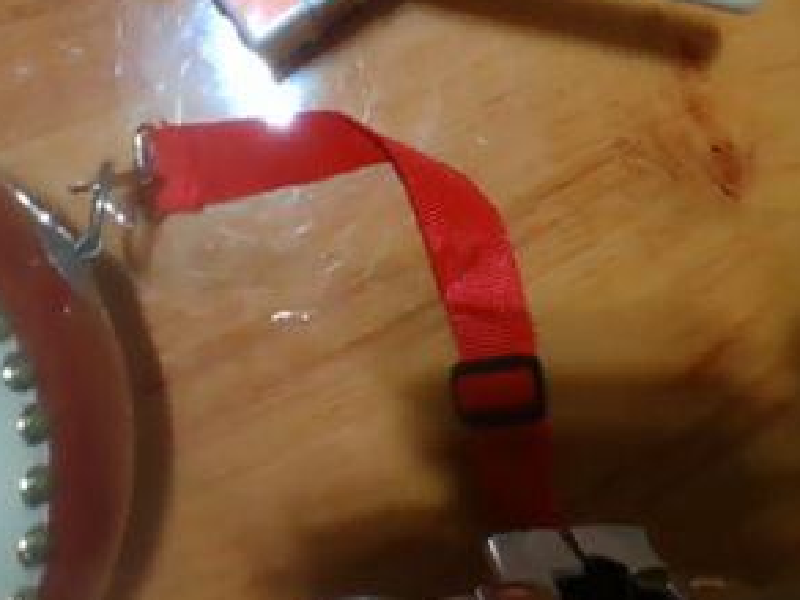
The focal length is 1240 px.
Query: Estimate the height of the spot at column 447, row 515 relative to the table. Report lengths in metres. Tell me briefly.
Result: Relative to the table, the height of the spot at column 447, row 515 is 0.00m.
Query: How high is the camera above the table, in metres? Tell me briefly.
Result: The camera is 0.38m above the table.
